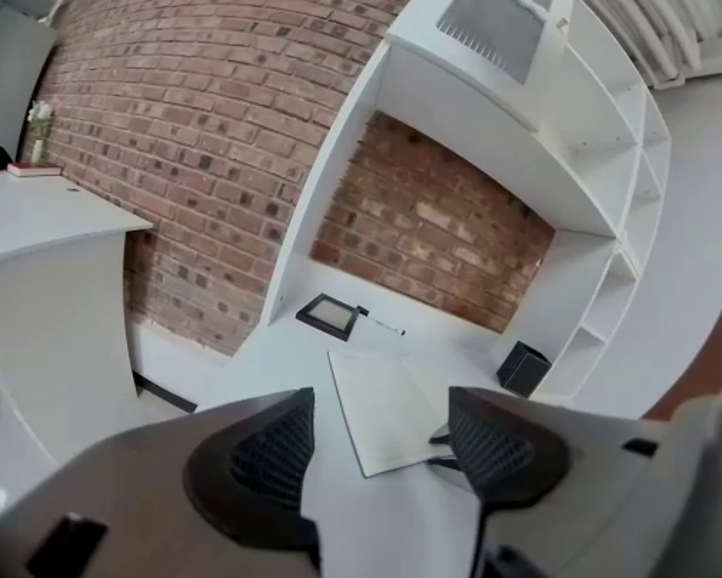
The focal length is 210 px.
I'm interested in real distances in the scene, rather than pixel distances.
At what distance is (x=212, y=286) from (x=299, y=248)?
0.47 meters

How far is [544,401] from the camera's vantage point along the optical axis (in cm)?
46.9

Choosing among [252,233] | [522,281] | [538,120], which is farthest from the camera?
[522,281]

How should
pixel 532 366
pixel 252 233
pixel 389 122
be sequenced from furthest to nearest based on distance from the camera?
pixel 252 233, pixel 389 122, pixel 532 366

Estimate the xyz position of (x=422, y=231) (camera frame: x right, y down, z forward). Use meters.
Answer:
(0.185, -0.177, 0.625)

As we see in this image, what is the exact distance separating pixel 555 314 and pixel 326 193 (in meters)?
0.70

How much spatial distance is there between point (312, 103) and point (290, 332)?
0.61m

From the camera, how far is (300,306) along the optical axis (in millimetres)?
478

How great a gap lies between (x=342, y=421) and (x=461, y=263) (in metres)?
0.60

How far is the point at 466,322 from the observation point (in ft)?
2.13

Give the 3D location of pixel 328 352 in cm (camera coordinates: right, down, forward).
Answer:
(-5.8, 11.0, 36.8)

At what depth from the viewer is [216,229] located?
1.965ft

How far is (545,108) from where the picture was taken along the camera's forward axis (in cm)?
40.1

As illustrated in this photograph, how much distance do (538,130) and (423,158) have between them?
0.34 m

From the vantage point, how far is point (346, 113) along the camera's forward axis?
0.26m

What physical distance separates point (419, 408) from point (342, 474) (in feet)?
0.56

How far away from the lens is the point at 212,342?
0.73 meters

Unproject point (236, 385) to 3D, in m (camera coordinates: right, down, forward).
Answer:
(-0.150, 0.114, 0.233)

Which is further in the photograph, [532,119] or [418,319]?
[418,319]

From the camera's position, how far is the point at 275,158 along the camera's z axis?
1.779 ft

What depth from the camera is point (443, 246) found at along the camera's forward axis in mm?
643

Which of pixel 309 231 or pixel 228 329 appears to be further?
pixel 228 329

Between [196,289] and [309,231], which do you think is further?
[196,289]
